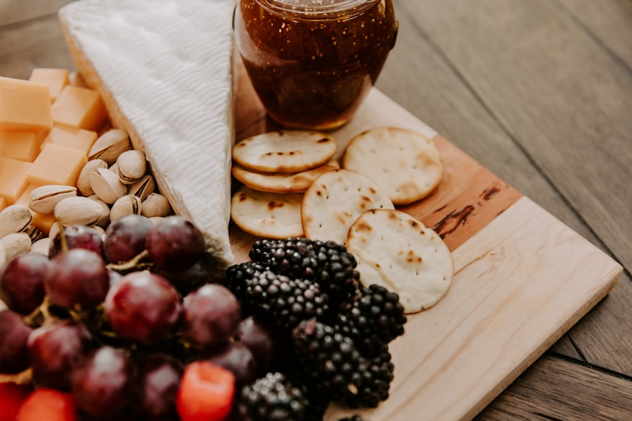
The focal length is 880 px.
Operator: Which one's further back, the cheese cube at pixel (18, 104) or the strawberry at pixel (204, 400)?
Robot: The cheese cube is further away.
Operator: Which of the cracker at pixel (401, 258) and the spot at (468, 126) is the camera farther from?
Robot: The spot at (468, 126) is further away.
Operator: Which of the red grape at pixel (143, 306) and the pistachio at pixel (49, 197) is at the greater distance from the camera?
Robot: I think the pistachio.
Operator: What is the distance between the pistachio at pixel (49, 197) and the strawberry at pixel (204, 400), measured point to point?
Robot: roughly 11.9 cm
